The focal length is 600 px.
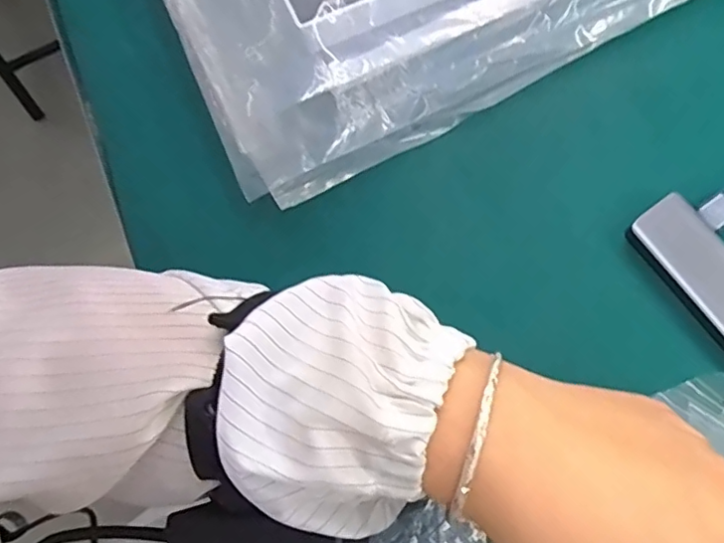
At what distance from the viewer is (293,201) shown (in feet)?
0.916

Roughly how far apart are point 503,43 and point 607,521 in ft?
0.708

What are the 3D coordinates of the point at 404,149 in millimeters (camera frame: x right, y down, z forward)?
(21, -58, 286)

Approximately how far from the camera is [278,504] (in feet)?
0.626

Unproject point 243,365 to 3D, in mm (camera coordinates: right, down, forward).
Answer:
(-35, 29, 188)

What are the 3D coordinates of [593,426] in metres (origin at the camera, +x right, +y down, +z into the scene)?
(0.074, 0.050, 0.181)

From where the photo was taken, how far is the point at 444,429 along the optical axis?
17.5 centimetres

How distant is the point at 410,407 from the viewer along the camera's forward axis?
0.581 feet

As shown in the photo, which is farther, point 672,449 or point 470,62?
point 470,62

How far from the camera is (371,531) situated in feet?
0.677

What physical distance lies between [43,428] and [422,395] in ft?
0.407

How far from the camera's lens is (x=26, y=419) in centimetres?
20.7

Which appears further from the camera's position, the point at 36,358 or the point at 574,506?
the point at 36,358

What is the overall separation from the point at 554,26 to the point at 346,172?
12.3cm

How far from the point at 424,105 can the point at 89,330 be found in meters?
0.171

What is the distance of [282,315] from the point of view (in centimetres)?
19.8

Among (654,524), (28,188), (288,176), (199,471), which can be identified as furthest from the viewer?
(28,188)

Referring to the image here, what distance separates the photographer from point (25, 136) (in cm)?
126.5

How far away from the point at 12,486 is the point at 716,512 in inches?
8.53

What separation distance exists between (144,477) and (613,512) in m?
0.153

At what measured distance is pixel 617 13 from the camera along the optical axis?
0.284m

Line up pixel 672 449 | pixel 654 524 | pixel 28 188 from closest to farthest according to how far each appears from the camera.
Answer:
pixel 654 524 < pixel 672 449 < pixel 28 188

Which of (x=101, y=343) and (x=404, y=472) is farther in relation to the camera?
(x=101, y=343)
